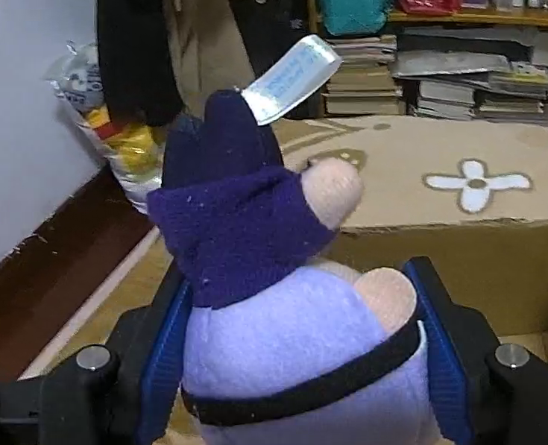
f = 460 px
**Checking: how far is the spot at (198, 16) from my camera right now? Reply in plain English.**
The distance from the camera to the spot at (198, 16) is 1.001 metres.

**I'm wondering how far the spot at (159, 167) is from the spot at (198, 16). Reply in plain English.**
The distance of the spot at (198, 16) from the spot at (159, 167) is about 0.395 metres.

**Depth to the spot at (159, 167), please. Reply in plain English.**
The picture puts the spot at (159, 167) at a depth of 1.159 metres.

**whats closer to the camera the spot at (163, 260) or the spot at (147, 365)
Reply in plain English.**
Of the two, the spot at (163, 260) and the spot at (147, 365), the one nearest the camera is the spot at (147, 365).

**What's the depth of the spot at (401, 53) in this frame? Reply in plain English.**
The spot at (401, 53) appears at a camera distance of 1.098 metres.

**Judging from the image, how far is the spot at (318, 402) from the spot at (163, 260)? Reply in plain English.**
The vector from the spot at (318, 402) to the spot at (163, 260) has a length of 0.376 metres.

